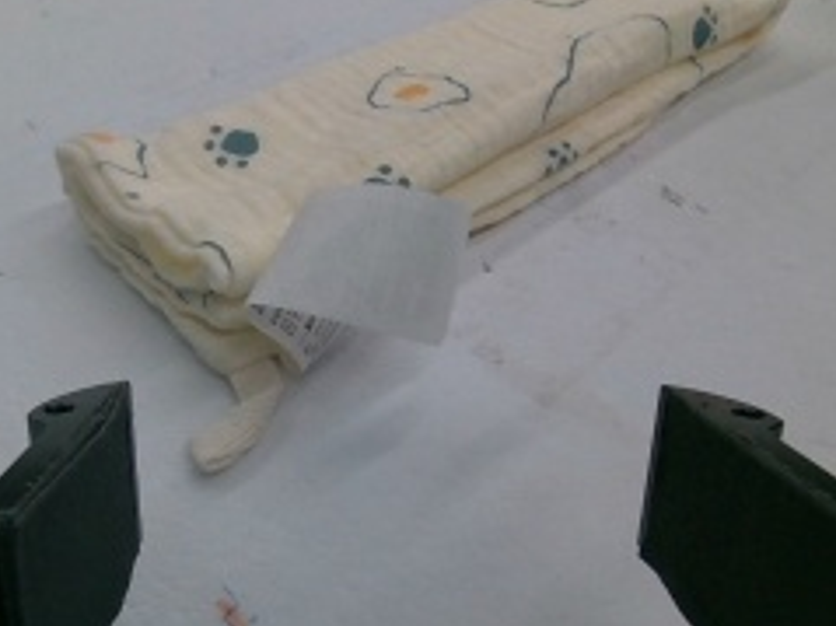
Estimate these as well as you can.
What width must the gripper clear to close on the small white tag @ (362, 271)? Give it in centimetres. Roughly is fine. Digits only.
3
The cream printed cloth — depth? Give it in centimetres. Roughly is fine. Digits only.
21
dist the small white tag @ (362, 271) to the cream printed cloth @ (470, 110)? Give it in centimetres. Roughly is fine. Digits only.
9
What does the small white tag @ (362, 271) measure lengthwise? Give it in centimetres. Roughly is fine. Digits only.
4
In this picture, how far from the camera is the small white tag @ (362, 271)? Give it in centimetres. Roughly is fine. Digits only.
15
